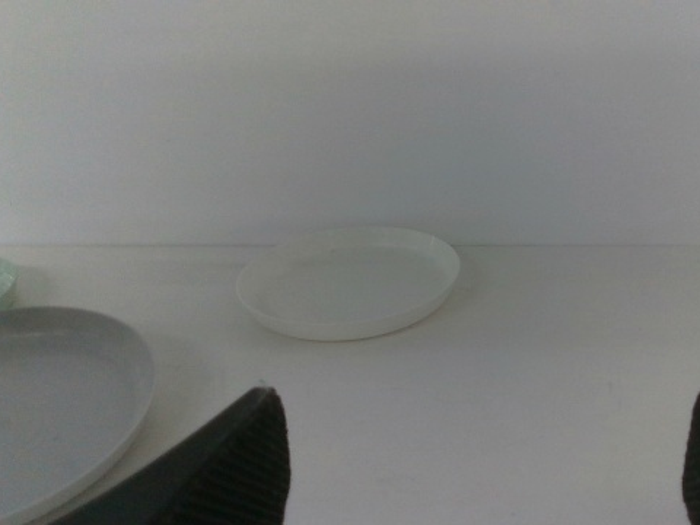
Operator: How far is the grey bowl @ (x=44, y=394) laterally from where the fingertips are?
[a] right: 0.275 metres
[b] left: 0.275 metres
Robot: b
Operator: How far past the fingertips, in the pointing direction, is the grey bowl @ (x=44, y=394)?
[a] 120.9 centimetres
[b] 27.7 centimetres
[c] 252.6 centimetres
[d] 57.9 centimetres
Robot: b
